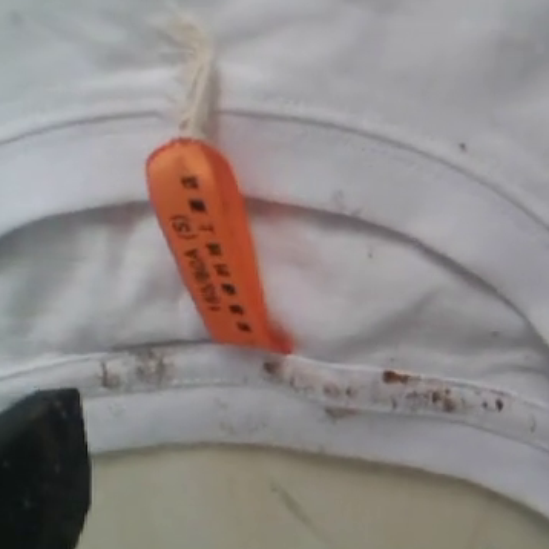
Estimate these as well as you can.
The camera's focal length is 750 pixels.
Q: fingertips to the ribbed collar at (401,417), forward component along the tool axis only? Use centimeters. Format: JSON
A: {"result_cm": 4.4}
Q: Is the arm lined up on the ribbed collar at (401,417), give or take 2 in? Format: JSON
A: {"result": true}
